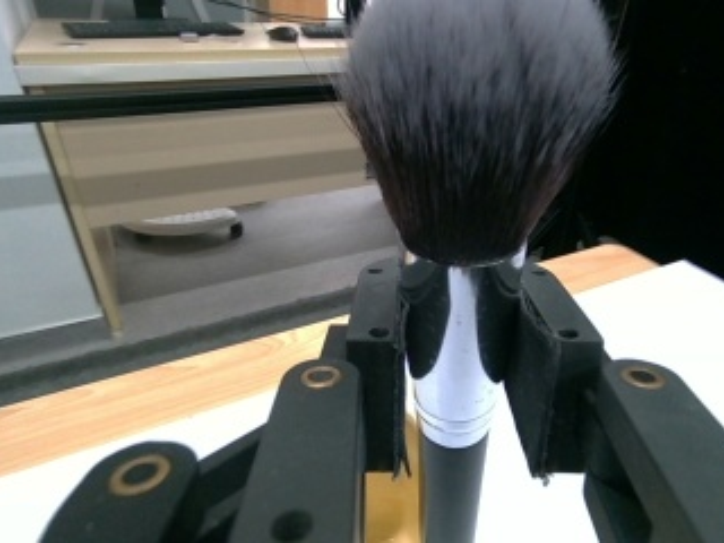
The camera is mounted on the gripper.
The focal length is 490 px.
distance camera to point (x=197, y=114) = 1277 millimetres
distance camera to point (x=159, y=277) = 1690 millimetres
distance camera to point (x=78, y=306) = 1362 millimetres
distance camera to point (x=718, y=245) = 1217 millimetres
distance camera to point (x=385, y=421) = 79 millimetres
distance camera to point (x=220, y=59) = 1183 millimetres
